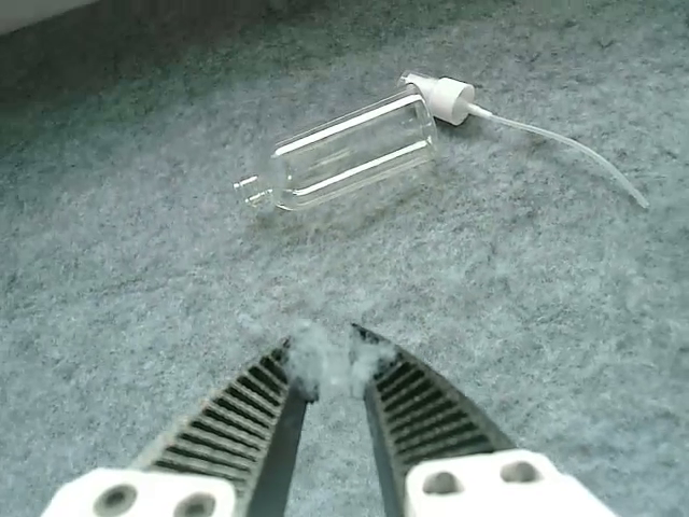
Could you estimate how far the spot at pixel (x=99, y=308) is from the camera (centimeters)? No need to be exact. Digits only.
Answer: 28
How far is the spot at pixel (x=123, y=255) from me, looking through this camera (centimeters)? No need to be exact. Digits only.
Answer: 29
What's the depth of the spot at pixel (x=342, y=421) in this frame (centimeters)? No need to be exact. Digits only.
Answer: 22
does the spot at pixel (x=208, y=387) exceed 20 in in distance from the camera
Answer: No
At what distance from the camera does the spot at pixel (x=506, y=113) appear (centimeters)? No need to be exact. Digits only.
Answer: 27
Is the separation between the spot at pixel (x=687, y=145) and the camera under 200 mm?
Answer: No
